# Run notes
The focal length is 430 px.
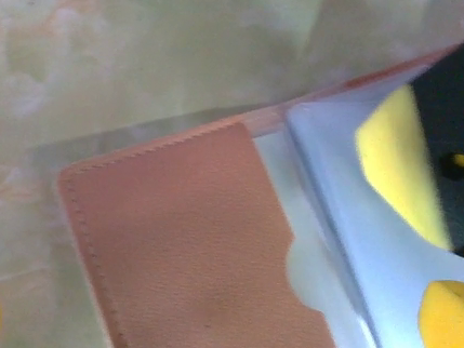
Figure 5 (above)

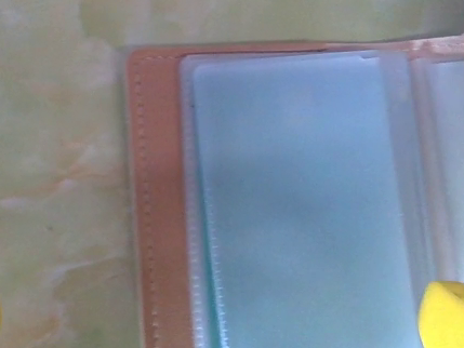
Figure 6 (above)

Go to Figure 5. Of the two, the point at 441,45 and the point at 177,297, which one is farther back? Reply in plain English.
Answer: For the point at 441,45 versus the point at 177,297, the deeper object is the point at 441,45.
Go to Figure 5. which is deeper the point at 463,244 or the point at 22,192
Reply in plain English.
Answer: Depth comparison of the point at 463,244 and the point at 22,192: the farther is the point at 22,192.
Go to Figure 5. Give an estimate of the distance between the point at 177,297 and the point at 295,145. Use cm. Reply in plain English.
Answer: The real-world distance between the point at 177,297 and the point at 295,145 is approximately 6.2 cm.
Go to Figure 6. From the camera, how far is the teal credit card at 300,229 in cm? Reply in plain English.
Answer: Seen from the camera, the teal credit card at 300,229 lies at a depth of 12.4 cm.
